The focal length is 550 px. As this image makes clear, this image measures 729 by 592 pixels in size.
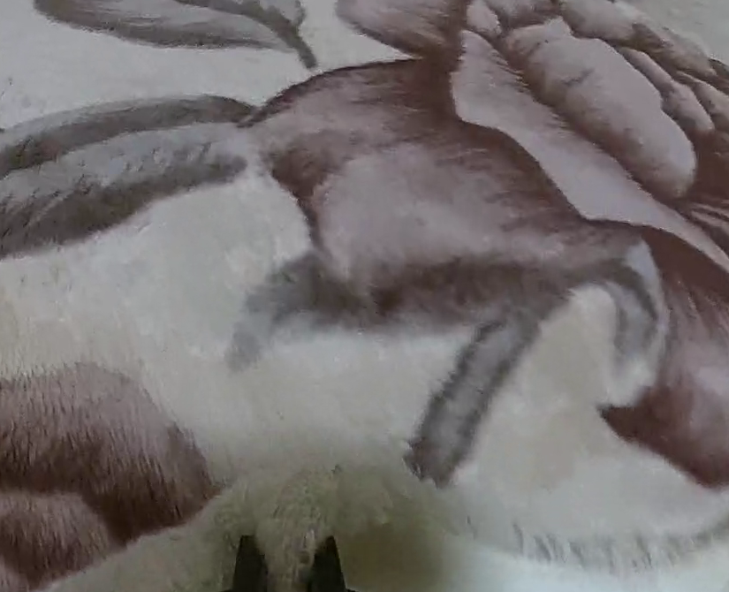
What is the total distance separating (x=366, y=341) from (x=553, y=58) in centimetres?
25.2

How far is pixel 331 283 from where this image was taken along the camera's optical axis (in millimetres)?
205

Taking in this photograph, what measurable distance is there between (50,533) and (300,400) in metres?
0.093

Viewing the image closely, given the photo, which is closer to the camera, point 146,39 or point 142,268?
point 142,268

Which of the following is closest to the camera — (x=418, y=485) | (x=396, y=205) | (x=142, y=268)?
(x=418, y=485)

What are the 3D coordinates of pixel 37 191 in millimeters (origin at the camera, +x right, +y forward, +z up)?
(-142, 210, 54)

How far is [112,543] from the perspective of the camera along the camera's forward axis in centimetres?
13.6

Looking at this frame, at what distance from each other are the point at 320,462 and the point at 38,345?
0.363ft

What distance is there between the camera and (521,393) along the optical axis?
192mm

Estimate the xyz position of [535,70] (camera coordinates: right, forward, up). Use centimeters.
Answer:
(10.9, 31.0, 14.4)

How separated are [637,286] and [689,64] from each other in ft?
0.957

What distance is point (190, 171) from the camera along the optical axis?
225 millimetres

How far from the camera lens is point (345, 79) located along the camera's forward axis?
0.274m

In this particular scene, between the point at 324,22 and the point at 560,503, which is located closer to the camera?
the point at 560,503

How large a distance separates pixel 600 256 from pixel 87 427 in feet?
0.734

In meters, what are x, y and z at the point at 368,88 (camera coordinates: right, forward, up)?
(0.005, 0.272, 0.109)

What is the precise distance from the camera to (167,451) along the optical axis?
0.519ft

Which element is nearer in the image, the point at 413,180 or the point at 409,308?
the point at 409,308

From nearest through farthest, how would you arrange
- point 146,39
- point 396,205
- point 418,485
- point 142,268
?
1. point 418,485
2. point 142,268
3. point 396,205
4. point 146,39

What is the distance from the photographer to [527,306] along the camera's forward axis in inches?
8.44

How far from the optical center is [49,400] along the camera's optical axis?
0.161 metres

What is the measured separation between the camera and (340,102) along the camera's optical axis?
0.863 feet

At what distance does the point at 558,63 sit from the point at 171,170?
25.1 cm
